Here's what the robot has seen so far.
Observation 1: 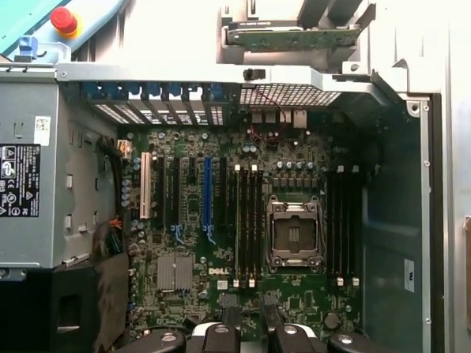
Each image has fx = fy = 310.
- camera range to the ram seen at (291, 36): 39 cm
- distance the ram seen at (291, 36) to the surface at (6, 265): 39 cm
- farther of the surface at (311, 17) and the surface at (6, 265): the surface at (311, 17)
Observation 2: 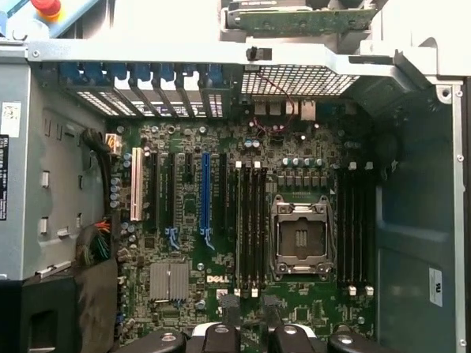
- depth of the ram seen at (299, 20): 35 cm
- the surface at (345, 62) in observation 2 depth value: 26 cm
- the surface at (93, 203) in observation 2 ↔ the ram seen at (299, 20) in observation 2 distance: 31 cm
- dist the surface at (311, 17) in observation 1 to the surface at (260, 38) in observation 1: 9 cm
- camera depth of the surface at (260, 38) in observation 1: 39 cm
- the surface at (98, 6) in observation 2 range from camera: 41 cm
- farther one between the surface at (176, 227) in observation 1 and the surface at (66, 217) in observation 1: the surface at (176, 227) in observation 1
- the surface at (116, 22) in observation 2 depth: 40 cm
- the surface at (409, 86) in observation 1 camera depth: 28 cm
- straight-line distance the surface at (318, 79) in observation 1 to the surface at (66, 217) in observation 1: 27 cm
